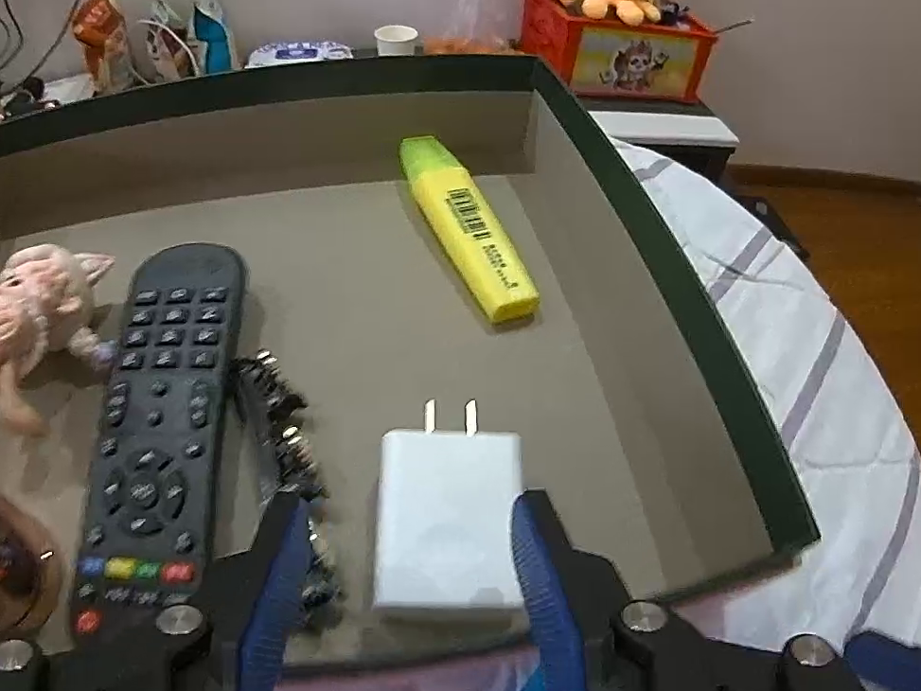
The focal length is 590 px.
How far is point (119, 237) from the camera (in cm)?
24.3
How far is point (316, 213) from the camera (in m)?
0.252
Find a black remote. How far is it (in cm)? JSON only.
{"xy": [164, 416], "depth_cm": 17.1}
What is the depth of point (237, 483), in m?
0.174
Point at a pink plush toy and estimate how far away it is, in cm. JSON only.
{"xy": [31, 312], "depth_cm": 15.9}
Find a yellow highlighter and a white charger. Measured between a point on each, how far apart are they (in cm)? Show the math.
Yellow highlighter: at (471, 227), depth ≈ 22.5 cm
White charger: at (448, 521), depth ≈ 14.7 cm
Gap across the image ≈ 9.5 cm
Depth gap = 22.5 - 14.7 = 7.8 cm
Distance = sqrt(gap across the image^2 + depth gap^2) = sqrt(9.5^2 + 7.8^2) = 12.3 cm
